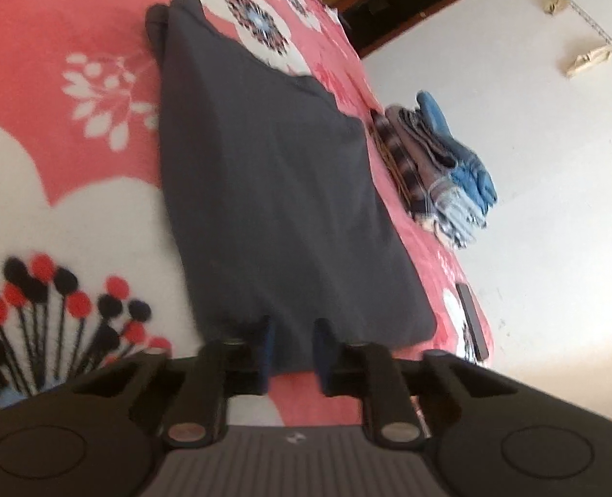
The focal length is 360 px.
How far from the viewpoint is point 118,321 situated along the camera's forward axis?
0.12 m

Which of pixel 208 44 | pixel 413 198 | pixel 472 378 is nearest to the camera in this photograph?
pixel 472 378

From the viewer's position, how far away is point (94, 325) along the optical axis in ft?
0.37

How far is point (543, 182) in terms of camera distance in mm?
1303

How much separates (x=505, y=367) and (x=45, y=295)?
1.58 m

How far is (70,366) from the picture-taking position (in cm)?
9.8

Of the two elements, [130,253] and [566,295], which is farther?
[566,295]

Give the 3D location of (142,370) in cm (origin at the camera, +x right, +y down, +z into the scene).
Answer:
(-4.1, 3.1, 8.0)

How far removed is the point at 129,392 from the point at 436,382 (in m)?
0.07

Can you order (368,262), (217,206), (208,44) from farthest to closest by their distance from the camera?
(368,262) > (208,44) > (217,206)

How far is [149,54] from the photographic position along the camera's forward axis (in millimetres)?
215

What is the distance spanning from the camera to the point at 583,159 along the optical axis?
3.909 feet

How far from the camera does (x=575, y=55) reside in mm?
1218

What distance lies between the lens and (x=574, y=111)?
122.5cm

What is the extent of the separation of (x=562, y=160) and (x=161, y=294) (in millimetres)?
1680

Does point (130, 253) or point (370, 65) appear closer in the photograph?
point (130, 253)

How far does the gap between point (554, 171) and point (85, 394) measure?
5.579 feet

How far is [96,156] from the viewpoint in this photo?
14.4cm

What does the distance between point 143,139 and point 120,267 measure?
8.0cm

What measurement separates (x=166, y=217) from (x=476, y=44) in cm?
206.2

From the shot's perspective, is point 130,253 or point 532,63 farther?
point 532,63

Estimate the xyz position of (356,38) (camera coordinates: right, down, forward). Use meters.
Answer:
(0.464, -1.866, 2.809)

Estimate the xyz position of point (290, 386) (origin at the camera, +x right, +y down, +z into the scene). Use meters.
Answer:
(-0.008, 0.073, 0.180)
